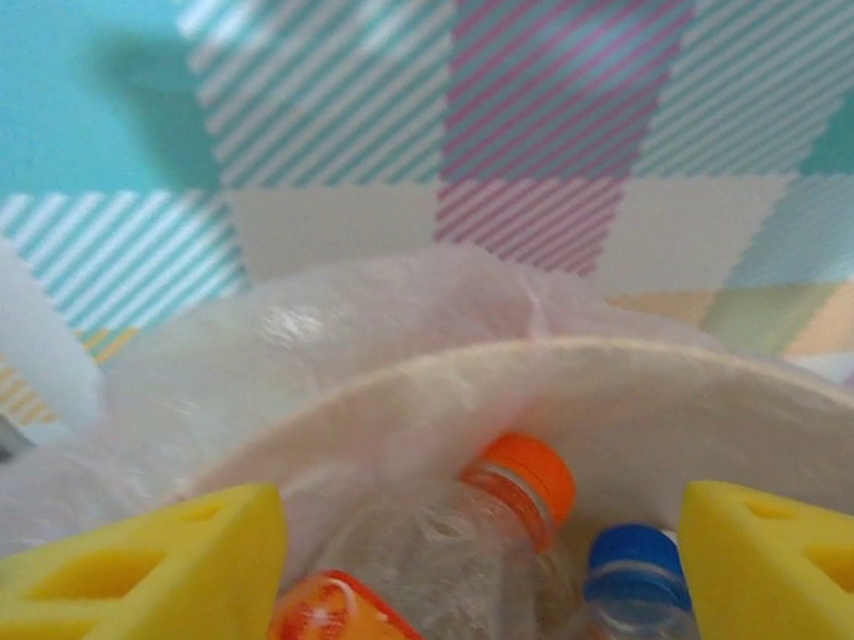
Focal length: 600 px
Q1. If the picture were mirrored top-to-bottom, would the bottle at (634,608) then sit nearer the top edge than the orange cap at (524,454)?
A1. yes

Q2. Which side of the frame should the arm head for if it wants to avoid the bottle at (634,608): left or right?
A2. left

